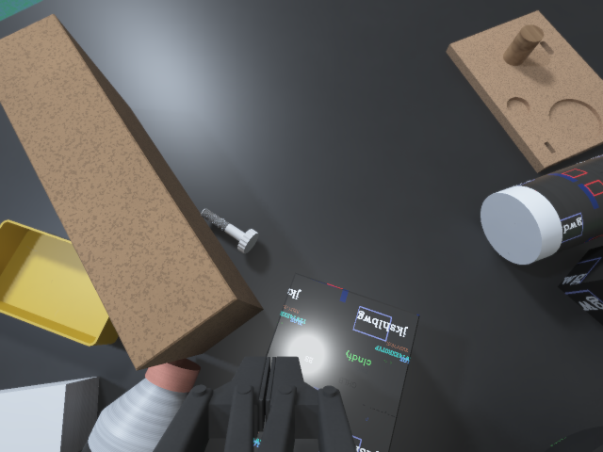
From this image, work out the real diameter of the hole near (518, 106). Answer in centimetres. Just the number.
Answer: 2.0
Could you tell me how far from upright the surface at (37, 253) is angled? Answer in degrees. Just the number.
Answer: 90
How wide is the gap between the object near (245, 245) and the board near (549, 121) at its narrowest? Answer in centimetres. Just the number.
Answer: 23.5
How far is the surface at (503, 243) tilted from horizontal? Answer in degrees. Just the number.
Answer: 90
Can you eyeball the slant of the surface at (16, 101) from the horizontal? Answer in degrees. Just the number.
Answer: 0
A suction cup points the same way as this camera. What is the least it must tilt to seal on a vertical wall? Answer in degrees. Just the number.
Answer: 72
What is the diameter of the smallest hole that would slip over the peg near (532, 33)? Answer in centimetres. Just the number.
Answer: 1.9
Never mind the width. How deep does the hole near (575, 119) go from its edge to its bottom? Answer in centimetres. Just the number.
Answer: 0.3
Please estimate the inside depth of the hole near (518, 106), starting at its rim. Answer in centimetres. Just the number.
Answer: 0.4
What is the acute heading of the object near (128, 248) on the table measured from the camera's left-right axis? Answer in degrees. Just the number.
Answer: 54
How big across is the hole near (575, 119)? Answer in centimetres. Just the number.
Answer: 4.4
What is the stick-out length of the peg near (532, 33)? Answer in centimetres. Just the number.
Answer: 2.6
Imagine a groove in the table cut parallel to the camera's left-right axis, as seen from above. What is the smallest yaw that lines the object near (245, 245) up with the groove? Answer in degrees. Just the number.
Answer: 33
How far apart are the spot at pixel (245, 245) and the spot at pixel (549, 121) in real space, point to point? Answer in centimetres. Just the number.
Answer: 27.8
